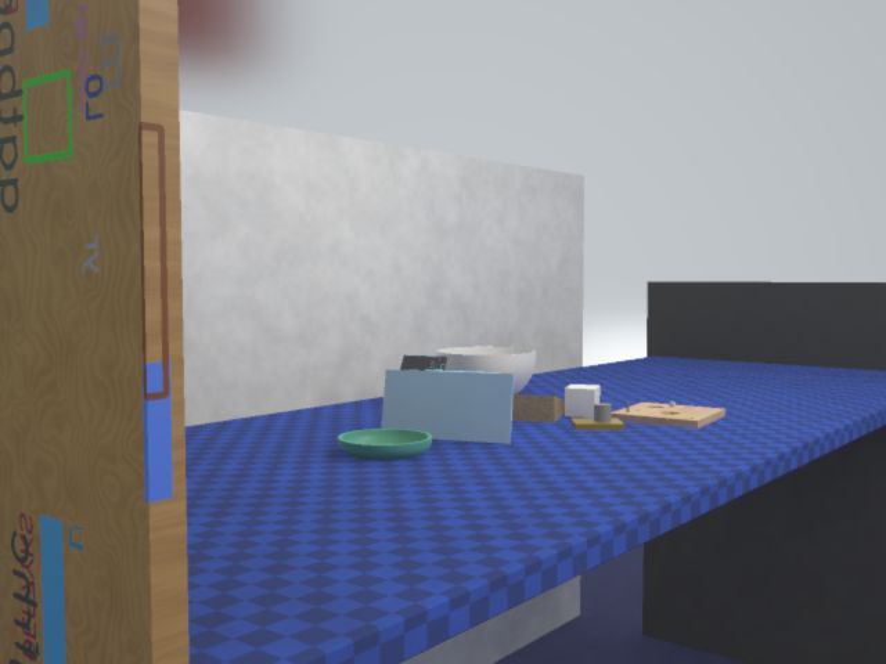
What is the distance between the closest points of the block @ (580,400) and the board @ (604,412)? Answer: 5.4 centimeters
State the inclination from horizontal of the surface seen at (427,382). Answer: 76°
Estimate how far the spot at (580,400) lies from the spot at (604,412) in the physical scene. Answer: 10.2 centimeters
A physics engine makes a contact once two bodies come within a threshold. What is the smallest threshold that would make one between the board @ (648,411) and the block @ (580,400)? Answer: 2.7 centimeters
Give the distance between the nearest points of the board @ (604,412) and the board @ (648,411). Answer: 2.8 centimeters
